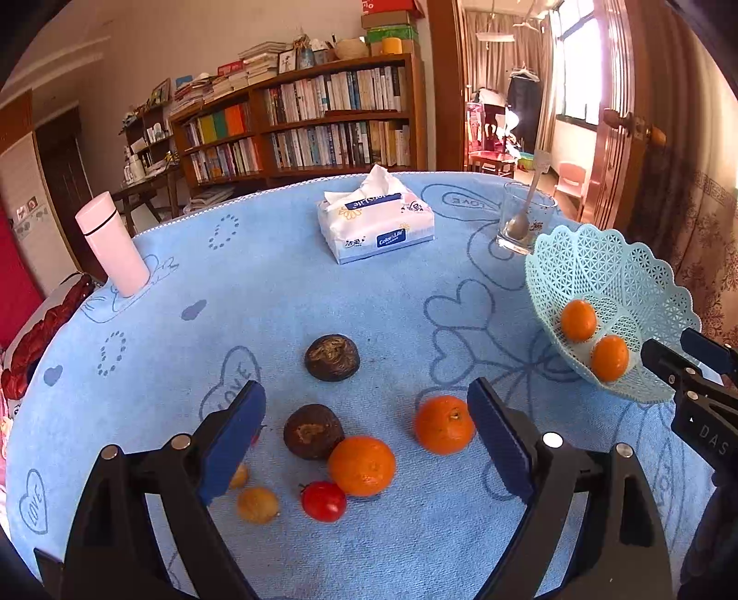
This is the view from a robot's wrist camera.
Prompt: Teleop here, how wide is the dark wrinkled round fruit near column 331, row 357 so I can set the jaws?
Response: about 0.042 metres

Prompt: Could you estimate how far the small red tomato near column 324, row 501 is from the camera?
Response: about 0.133 metres

